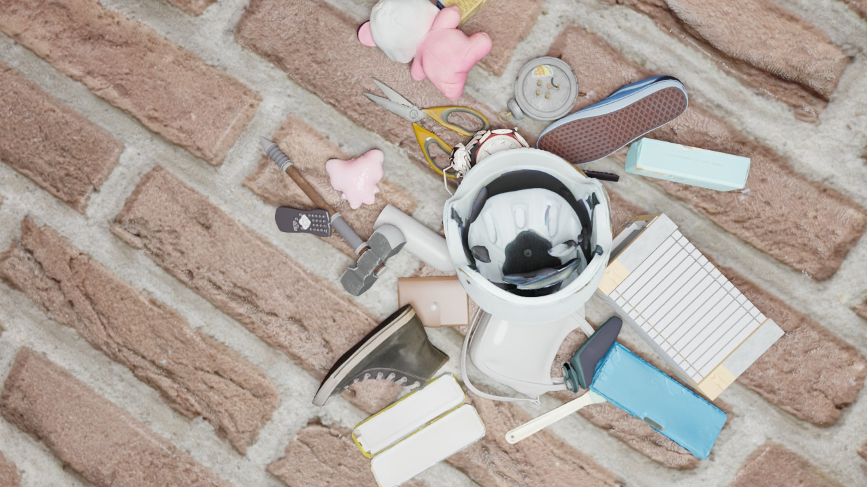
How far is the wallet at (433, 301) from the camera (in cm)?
106.0
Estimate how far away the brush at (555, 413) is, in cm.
105.4
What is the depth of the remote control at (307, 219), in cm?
104.2
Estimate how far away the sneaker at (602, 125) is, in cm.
101.6
